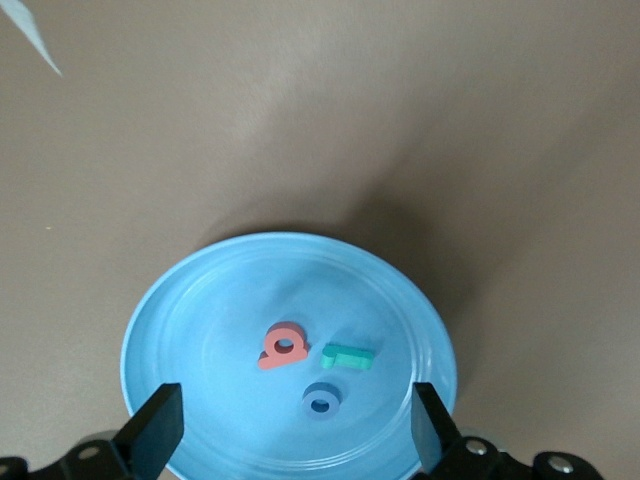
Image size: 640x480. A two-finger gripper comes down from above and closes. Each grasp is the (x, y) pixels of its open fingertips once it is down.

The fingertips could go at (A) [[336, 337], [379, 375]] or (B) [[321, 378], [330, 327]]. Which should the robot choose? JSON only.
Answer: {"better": "B", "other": "slips"}

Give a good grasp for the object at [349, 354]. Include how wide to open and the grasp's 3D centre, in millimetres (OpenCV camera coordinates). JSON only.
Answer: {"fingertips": [[336, 384], [352, 327]], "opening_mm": 41, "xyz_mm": [13, 69, 238]}

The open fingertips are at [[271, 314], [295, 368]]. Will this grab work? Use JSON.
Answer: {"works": true}

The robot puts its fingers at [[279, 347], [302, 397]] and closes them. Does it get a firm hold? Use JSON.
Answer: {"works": false, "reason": "finger_hits_object"}

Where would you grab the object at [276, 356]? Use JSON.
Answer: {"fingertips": [[265, 309], [292, 374]]}

